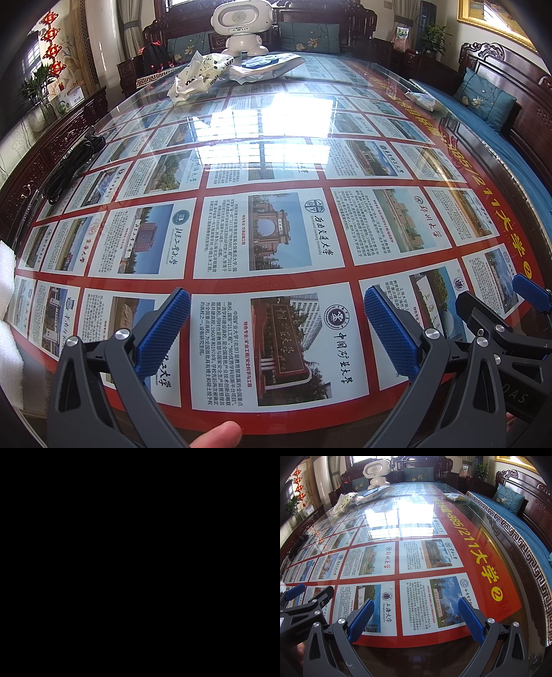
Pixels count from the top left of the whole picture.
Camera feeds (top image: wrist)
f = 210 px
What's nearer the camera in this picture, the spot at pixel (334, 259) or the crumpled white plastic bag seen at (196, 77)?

the spot at pixel (334, 259)

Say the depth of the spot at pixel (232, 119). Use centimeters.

25.0 cm

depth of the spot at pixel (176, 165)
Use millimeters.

192 mm

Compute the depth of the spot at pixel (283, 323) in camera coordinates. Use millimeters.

108 mm

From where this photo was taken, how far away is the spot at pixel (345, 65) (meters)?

0.566 m

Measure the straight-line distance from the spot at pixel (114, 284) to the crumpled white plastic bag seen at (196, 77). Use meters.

0.364 m

